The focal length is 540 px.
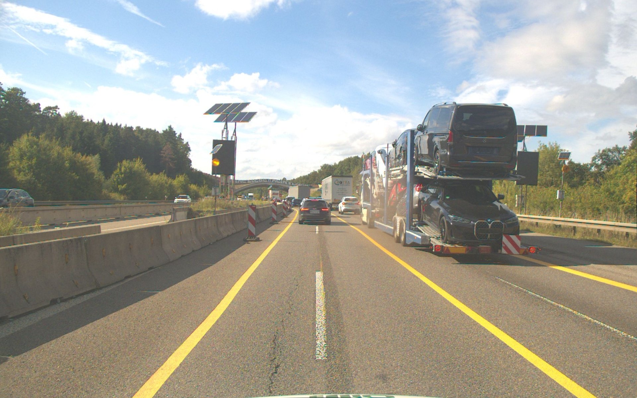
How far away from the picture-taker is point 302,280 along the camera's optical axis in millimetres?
9631

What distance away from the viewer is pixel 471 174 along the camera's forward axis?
1408cm

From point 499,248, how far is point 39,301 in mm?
9822

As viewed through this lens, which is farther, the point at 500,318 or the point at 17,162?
the point at 17,162

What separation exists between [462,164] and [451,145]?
531 millimetres

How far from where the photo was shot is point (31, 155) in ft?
177

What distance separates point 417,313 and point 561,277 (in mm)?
5031

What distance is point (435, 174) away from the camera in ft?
43.7

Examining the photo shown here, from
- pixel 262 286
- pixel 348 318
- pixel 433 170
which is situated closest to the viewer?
pixel 348 318

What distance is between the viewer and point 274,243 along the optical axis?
1745 cm

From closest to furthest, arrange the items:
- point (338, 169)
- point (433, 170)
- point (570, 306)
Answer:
point (570, 306), point (433, 170), point (338, 169)

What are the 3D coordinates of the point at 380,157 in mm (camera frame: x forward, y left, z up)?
(26263, -2785, 1782)

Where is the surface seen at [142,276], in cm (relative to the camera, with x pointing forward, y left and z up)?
(1006, 340, -144)

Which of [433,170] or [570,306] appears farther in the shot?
[433,170]

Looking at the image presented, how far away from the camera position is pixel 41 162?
176 feet

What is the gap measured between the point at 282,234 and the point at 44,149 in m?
42.6

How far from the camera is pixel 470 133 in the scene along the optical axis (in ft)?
42.8

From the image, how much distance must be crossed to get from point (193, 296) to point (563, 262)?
30.7 ft

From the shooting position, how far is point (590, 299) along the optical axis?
831 centimetres

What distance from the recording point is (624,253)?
15371 millimetres

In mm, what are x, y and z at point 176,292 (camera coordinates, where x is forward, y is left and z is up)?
(8524, 2352, -1468)

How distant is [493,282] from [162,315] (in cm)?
606
